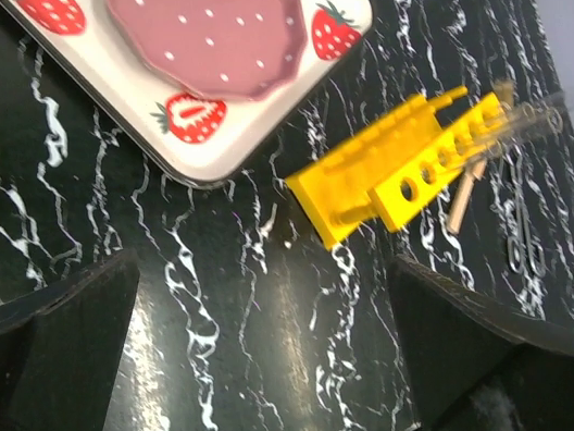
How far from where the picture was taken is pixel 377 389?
0.412m

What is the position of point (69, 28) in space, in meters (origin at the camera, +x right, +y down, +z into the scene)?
(-0.170, -0.145, 0.317)

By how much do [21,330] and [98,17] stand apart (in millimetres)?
331

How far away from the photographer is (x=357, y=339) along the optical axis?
1.351 ft

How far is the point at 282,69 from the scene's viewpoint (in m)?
0.410

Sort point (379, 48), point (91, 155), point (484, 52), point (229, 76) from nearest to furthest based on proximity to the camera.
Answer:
point (91, 155) < point (229, 76) < point (379, 48) < point (484, 52)

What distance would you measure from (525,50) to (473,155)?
441mm

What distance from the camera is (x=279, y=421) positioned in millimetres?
353

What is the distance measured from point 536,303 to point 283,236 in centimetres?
40.1

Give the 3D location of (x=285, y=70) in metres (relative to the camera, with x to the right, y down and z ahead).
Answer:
(-0.002, -0.141, 0.408)

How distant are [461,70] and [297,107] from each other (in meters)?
0.324

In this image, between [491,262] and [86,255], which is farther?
[491,262]

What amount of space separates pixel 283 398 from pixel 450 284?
0.286m

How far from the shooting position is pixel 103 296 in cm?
11.3

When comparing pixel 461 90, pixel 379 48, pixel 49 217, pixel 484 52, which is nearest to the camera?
pixel 49 217

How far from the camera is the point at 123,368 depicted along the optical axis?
0.297 meters

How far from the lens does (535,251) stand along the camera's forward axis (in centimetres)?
60.5

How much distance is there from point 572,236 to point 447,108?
1.002 ft

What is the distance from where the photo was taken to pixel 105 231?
1.013 feet

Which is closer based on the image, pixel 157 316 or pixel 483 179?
pixel 157 316

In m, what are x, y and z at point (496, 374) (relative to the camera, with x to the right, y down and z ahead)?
(0.040, 0.030, 0.082)

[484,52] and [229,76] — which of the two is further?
[484,52]

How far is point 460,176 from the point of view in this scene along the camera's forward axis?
551mm
